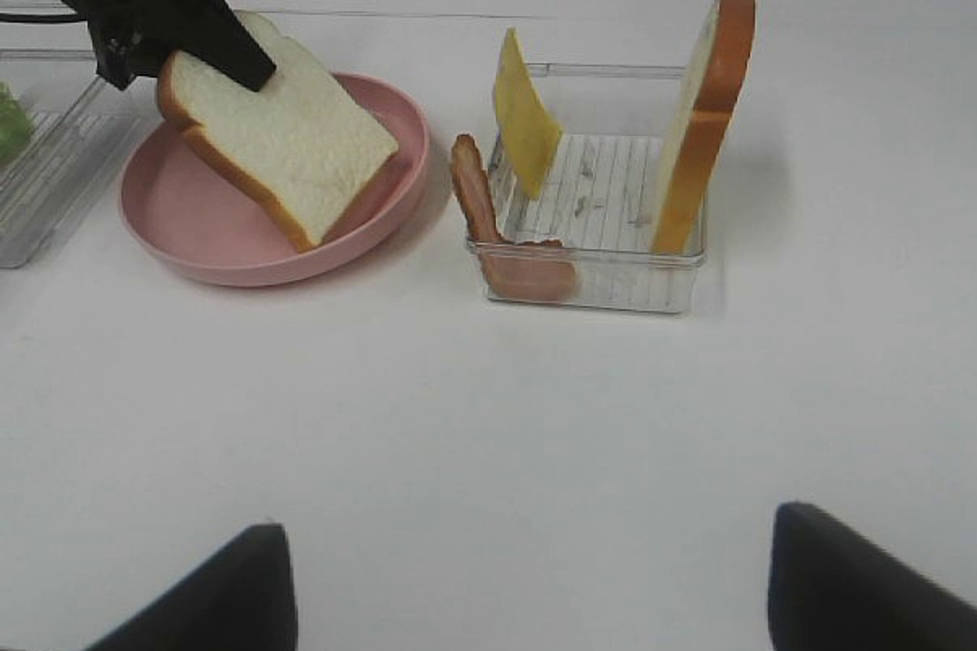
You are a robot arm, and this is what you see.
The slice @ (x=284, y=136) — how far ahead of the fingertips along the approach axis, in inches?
Around 16.6 in
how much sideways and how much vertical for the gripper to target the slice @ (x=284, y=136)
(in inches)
Left 5.4 in, up 0.8 in
